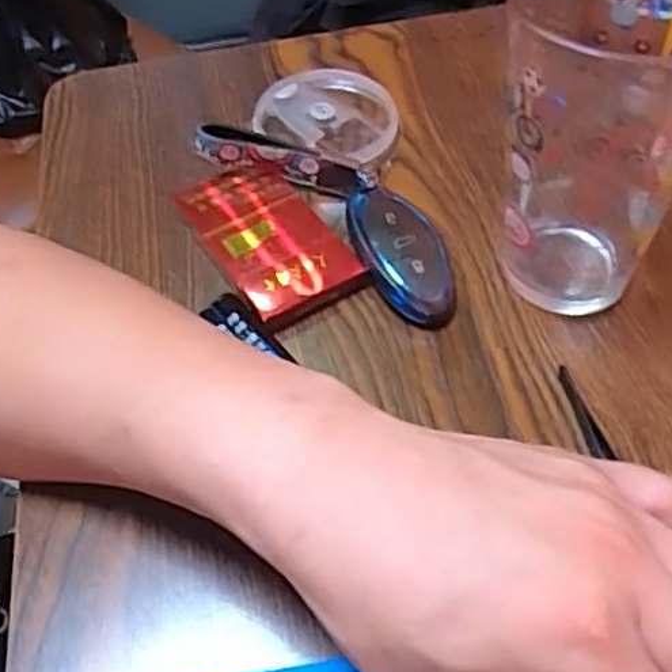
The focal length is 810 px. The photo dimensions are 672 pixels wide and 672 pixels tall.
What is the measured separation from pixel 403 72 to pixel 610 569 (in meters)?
0.371

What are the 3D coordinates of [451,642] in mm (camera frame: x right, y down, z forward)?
(30, 79, 216)

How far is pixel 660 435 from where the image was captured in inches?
13.23

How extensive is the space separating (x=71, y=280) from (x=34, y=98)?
0.723m

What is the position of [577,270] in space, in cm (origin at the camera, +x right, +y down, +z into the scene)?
(11.4, -3.1, 38.5)

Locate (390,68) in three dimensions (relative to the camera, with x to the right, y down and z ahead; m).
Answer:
(0.035, -0.172, 0.511)

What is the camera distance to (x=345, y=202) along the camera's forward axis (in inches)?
16.43

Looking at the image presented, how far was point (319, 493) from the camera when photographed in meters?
0.241

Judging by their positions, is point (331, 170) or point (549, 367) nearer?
point (549, 367)

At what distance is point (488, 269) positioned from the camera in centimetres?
39.9

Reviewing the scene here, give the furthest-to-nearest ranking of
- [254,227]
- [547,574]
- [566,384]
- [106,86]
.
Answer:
[106,86]
[254,227]
[566,384]
[547,574]

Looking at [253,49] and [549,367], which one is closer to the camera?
[549,367]

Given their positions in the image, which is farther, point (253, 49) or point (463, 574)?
point (253, 49)

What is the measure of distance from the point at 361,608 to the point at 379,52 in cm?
38.3

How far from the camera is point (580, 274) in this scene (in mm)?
384

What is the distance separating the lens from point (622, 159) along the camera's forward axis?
374 mm

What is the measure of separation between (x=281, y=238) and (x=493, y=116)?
5.92 inches

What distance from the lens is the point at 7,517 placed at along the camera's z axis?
2.047 feet

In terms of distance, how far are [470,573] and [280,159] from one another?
259mm

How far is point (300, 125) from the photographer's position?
0.453 m

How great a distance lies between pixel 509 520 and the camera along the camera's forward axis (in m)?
0.229

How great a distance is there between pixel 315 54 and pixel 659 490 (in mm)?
370

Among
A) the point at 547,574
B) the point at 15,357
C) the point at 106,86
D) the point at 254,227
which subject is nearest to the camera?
the point at 547,574
